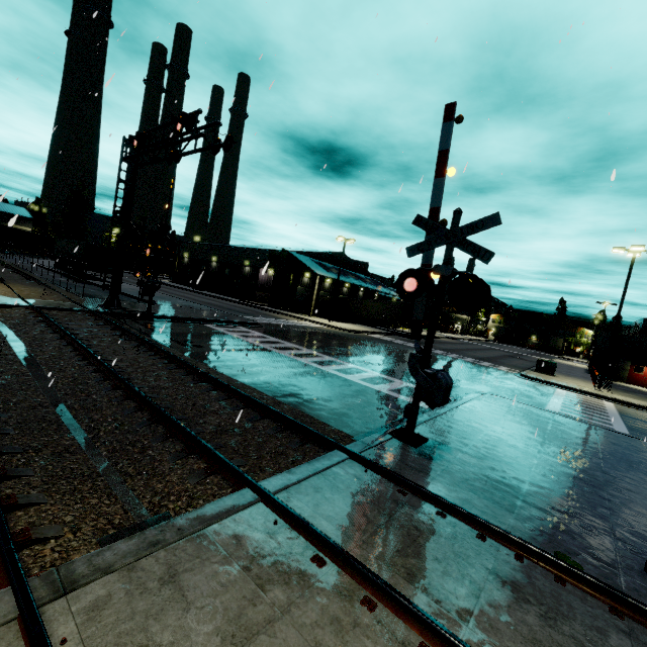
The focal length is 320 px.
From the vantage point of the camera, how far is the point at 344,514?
4320mm

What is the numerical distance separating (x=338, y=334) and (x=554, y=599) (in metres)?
26.1

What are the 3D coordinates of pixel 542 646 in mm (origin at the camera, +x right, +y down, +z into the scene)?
(2026, 2989, 2994)

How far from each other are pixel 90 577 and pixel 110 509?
1293 mm

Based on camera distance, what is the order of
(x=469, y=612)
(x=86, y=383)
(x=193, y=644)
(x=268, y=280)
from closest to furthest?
(x=193, y=644) < (x=469, y=612) < (x=86, y=383) < (x=268, y=280)

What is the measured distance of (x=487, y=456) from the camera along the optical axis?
7.21m

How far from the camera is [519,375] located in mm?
24203

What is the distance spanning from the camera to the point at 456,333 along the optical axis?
78875mm

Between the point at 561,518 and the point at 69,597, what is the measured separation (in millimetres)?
6554

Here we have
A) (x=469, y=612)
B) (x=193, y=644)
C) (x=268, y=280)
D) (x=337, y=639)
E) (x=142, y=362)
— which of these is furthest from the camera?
(x=268, y=280)

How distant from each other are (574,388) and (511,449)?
18.3 metres

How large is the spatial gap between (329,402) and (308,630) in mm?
6899

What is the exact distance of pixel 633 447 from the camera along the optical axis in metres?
10.2

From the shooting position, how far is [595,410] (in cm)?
1645

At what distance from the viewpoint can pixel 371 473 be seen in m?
5.50

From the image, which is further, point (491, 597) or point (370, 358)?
point (370, 358)

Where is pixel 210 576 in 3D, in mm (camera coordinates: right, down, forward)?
(-1063, 2388, 3051)

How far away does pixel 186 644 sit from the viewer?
246 cm

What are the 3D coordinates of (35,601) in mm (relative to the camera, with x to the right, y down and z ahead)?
(-2256, 2176, 2537)

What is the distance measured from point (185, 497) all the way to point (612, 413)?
814 inches

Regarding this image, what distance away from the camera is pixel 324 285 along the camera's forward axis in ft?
165

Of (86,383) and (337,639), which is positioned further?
(86,383)
